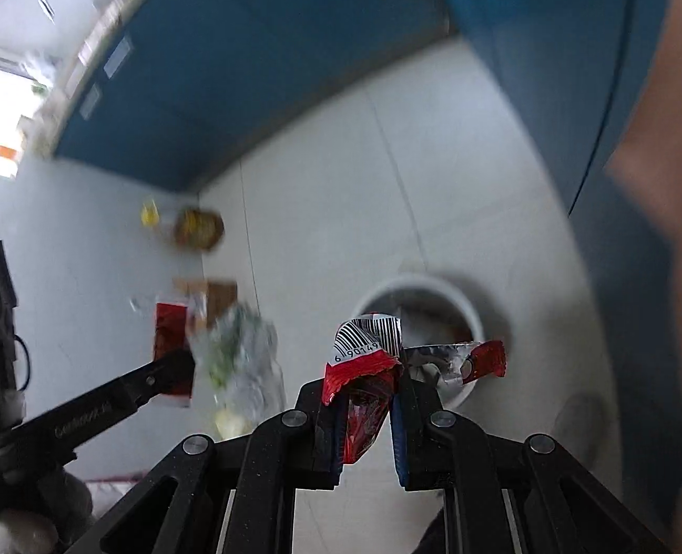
For this image, is the camera closer to point (361, 480) or not, when compared with point (487, 332)? (yes/no) no
For this image, is the camera closer to point (346, 546) or not, when compared with point (114, 266)? (yes/no) yes
For this image, is the camera closer to point (602, 306) or not, when compared with point (409, 421)? (yes/no) no
Report the depth value at point (556, 406). 0.574 m
If you measured straight from point (556, 406) to point (361, 480) with a ruler, what would you get? 0.562 m
